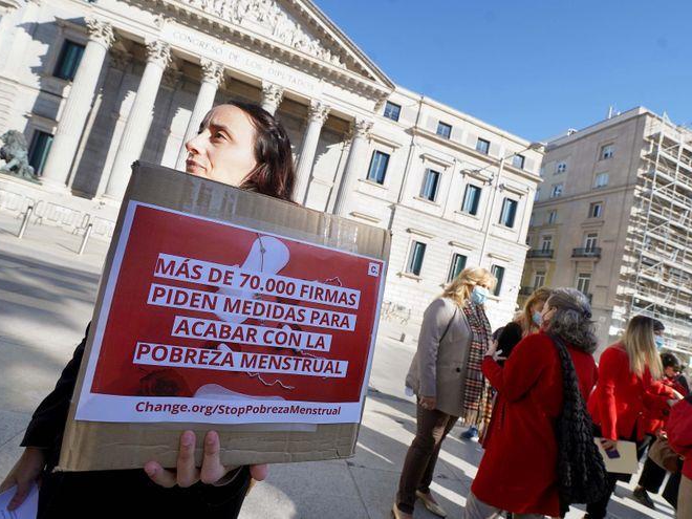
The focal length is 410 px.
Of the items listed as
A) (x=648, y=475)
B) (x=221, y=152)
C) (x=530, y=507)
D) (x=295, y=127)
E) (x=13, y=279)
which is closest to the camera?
(x=221, y=152)

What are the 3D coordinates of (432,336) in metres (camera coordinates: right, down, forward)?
(0.67, 0.60, 3.23)

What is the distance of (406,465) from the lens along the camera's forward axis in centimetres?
303

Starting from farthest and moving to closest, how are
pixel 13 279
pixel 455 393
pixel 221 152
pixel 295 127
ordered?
pixel 295 127
pixel 13 279
pixel 455 393
pixel 221 152

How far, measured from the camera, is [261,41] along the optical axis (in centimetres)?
2207

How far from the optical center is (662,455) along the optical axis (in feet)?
10.2

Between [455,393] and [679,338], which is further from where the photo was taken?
[679,338]

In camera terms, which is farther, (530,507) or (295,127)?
(295,127)

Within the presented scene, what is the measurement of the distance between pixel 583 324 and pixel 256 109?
90.2 inches

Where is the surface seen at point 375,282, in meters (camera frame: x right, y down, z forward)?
(0.09, 0.07, 1.23)

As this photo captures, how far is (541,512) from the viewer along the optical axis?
2297mm

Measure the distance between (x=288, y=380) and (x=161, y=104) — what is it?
27574 mm

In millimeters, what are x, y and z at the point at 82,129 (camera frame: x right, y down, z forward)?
(-13236, -6514, 20893)

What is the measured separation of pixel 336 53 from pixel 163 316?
85.4 ft

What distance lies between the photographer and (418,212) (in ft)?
91.1

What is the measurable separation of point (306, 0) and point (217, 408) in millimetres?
26265

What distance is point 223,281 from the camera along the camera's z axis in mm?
1016

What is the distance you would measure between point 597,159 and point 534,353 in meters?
40.3

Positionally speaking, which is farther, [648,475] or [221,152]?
[648,475]

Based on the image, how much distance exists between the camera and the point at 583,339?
8.34ft

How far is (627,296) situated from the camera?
3068 cm

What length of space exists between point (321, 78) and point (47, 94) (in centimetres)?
1471

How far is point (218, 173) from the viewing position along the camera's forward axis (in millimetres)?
1300
